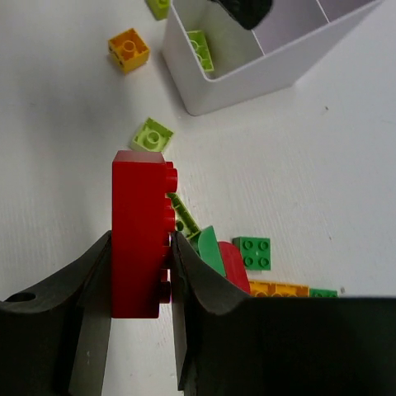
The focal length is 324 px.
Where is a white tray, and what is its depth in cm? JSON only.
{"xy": [248, 86], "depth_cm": 32.4}
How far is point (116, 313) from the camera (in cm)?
12.5
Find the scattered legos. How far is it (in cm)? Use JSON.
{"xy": [253, 252], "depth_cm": 31.4}
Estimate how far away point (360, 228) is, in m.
0.356
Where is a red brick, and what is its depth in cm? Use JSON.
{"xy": [138, 219], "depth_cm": 12.0}
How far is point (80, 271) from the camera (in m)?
0.095
